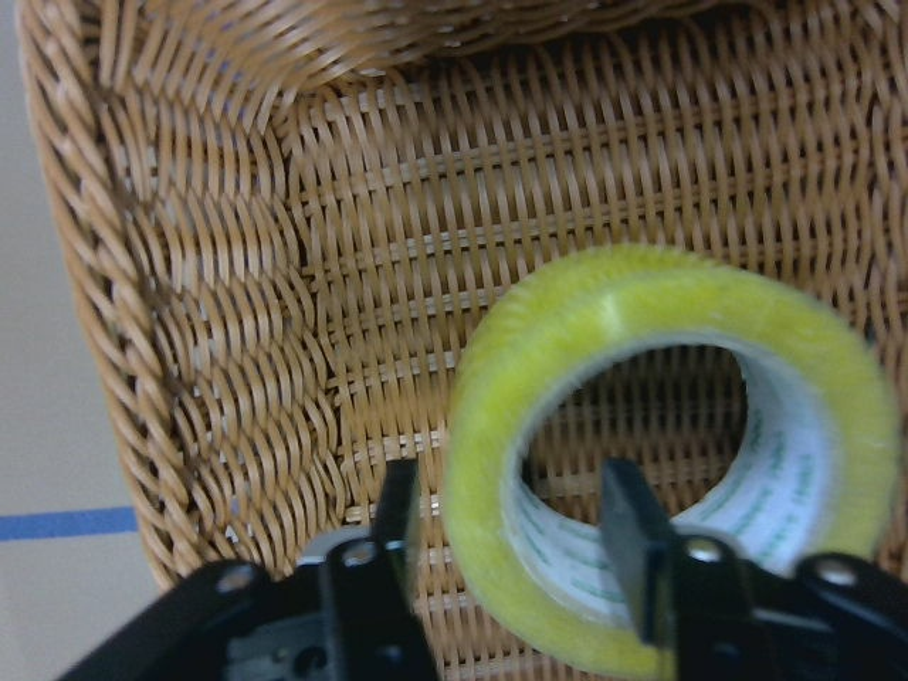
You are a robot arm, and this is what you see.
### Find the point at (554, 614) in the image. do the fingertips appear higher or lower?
Higher

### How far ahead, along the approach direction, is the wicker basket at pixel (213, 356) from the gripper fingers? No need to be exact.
2 cm

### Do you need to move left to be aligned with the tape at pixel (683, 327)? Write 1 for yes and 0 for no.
0

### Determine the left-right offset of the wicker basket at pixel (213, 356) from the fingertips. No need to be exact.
Left by 8 cm

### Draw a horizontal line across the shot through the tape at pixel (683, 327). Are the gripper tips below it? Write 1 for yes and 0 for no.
1

